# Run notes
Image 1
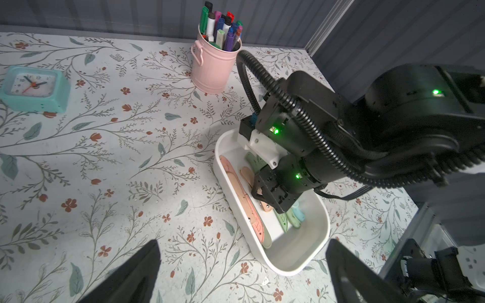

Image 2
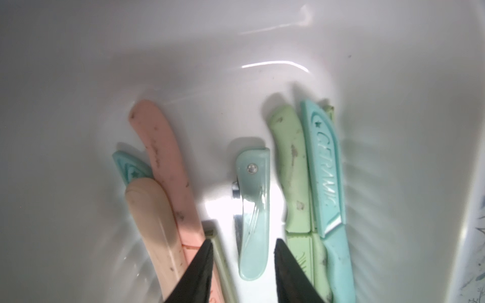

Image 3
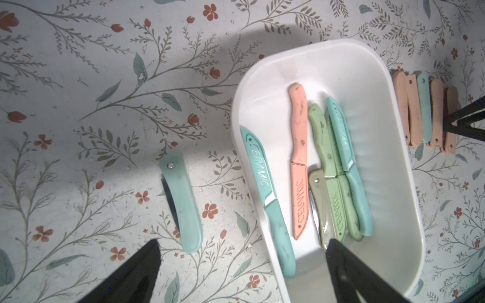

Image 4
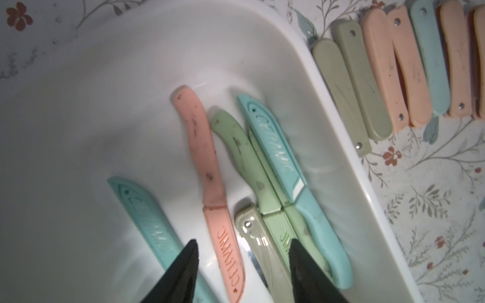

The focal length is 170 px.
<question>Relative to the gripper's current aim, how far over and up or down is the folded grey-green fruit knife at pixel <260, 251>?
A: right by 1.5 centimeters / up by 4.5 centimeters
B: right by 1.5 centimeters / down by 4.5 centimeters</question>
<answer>B</answer>
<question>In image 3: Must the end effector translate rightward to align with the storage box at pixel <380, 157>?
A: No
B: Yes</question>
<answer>B</answer>
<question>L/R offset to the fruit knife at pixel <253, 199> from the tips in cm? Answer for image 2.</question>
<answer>Right by 0.7 centimeters.</answer>
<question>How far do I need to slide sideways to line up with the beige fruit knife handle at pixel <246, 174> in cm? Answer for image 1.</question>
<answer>Right by 1.0 centimeters.</answer>
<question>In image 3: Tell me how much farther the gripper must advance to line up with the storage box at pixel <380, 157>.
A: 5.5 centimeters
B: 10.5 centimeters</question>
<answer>B</answer>
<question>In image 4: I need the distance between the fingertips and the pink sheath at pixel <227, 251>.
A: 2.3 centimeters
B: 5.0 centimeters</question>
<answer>B</answer>
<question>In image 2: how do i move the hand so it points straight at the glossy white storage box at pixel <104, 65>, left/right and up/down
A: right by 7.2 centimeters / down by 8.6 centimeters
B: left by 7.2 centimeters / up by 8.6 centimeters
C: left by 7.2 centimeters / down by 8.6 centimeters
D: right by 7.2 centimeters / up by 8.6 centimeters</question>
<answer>B</answer>
